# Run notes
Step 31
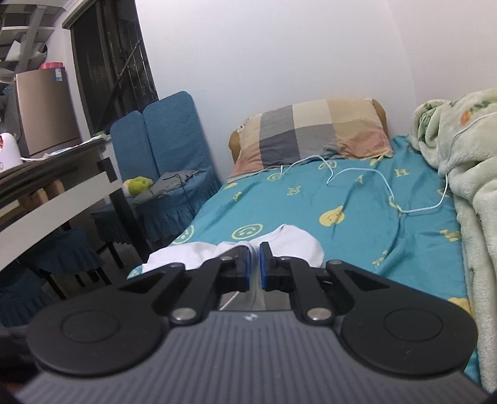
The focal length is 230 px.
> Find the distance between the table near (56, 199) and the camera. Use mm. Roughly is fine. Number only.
530
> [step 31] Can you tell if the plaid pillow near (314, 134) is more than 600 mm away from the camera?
Yes
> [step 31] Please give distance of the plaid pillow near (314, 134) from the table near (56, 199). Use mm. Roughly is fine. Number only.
1019
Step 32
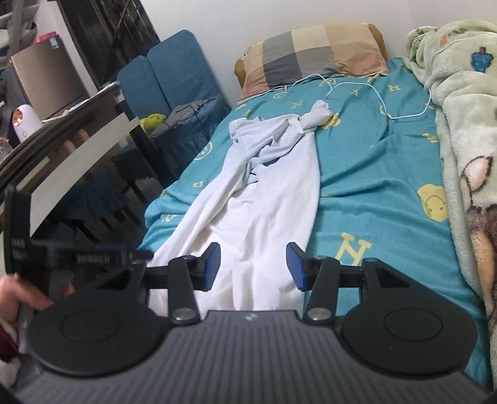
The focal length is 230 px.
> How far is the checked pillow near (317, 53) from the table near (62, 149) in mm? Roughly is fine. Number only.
1123
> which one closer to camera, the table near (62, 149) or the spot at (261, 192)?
spot at (261, 192)
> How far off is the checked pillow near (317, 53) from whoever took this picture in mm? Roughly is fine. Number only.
891
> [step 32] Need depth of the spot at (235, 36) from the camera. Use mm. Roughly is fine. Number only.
1146
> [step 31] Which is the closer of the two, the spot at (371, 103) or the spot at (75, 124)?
spot at (371, 103)
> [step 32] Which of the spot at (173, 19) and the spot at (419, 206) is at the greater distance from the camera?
spot at (173, 19)
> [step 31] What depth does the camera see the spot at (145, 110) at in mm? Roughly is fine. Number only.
1321
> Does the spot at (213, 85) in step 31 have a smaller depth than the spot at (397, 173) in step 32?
No
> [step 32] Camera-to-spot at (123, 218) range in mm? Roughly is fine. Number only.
1501
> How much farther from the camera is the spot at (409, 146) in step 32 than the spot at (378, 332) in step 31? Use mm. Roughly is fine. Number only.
349
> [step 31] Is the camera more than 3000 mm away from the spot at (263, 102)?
No
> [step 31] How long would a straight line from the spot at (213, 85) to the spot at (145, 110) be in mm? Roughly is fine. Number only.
482
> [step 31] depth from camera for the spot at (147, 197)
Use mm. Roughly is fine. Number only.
1053
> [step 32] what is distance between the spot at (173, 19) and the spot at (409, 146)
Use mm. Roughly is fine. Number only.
1515
